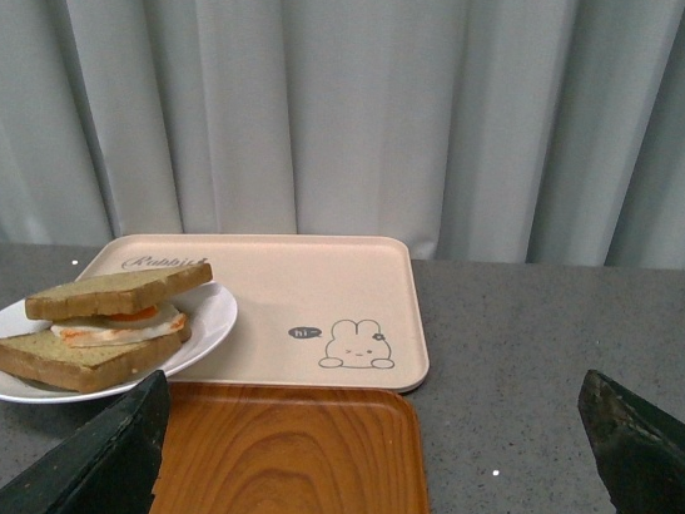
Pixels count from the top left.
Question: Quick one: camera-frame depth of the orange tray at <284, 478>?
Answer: Around 34.4 cm.

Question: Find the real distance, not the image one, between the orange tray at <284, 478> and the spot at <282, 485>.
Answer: I get 0.6 cm.

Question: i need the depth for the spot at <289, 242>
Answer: 63.3 cm.

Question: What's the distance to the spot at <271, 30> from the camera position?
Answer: Maybe 50.7 cm.

